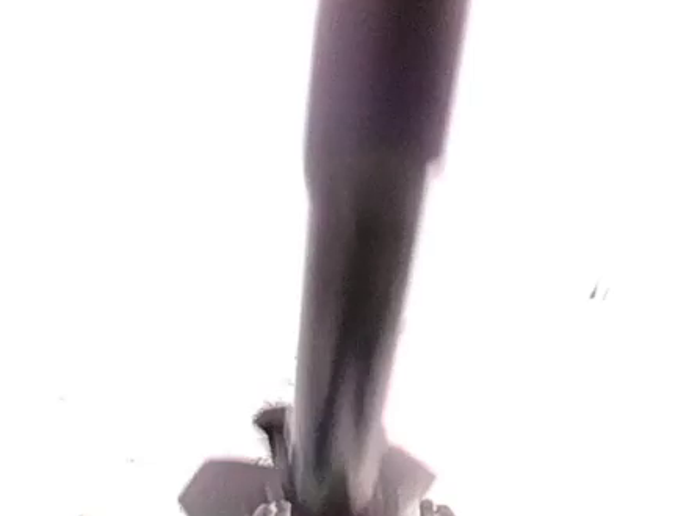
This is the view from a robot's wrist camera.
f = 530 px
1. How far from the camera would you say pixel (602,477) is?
469 mm.
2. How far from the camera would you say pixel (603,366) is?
616 mm.
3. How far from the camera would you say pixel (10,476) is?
389 mm.
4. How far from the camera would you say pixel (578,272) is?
791 mm.
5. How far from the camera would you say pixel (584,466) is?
482 mm.
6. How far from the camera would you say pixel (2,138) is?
389 mm.
